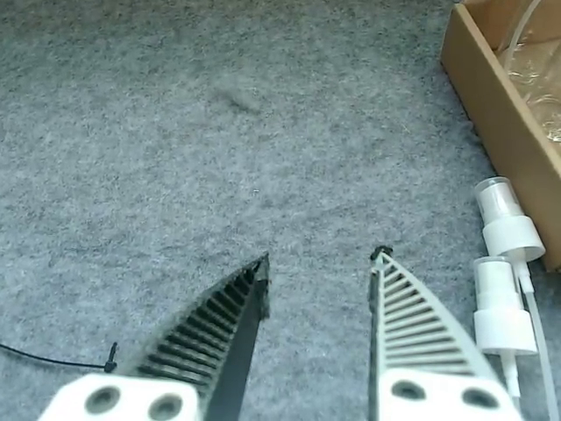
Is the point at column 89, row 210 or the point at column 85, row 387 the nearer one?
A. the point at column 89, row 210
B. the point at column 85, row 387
B
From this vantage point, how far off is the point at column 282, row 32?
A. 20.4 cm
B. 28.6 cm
B
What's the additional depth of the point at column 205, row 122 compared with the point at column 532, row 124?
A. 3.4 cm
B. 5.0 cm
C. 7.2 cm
C
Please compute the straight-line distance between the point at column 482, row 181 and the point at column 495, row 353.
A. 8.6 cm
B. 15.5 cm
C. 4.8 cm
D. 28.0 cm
A
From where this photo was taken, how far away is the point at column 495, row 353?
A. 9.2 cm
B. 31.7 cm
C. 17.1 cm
C
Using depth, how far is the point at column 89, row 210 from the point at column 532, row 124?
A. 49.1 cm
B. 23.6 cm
B
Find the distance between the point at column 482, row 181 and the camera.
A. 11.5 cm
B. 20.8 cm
B
